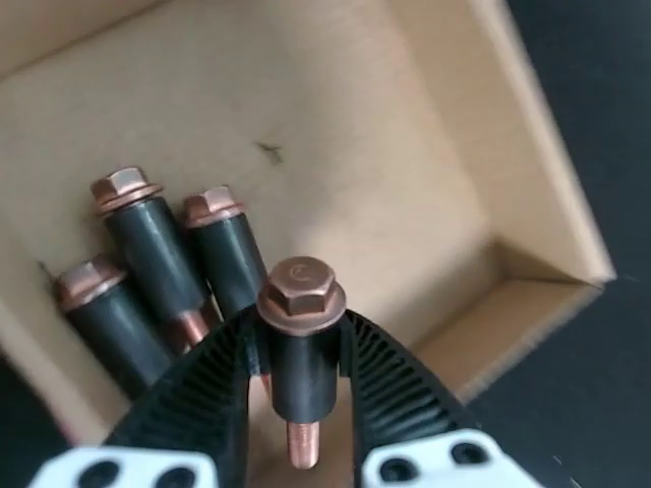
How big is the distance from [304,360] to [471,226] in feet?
0.370

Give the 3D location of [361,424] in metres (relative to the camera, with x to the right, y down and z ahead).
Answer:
(0.004, 0.034, 0.086)

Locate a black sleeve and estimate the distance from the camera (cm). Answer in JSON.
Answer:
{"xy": [302, 370], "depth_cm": 11.6}

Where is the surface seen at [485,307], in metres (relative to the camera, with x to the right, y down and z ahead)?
(0.064, 0.028, 0.200)

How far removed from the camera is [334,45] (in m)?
0.173

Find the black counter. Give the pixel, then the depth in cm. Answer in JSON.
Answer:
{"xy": [610, 122], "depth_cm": 20.7}

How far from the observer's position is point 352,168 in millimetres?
180

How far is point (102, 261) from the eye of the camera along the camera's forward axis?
15.2cm

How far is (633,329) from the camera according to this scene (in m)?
0.220

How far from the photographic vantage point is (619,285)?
0.217 metres

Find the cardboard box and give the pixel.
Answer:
(509, 154)

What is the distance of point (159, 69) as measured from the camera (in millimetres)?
156

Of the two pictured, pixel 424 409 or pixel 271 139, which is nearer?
pixel 424 409

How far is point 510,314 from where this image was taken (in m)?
0.196

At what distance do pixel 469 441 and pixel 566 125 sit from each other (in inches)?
6.57

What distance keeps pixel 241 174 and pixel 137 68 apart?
48mm

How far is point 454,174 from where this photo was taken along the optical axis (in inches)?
7.62

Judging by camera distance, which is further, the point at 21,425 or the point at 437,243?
the point at 437,243

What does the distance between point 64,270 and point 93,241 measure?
0.042 ft

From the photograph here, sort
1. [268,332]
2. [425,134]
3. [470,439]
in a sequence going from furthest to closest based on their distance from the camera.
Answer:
[425,134]
[268,332]
[470,439]

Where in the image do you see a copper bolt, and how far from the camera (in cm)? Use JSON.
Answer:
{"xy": [298, 293], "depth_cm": 10.8}
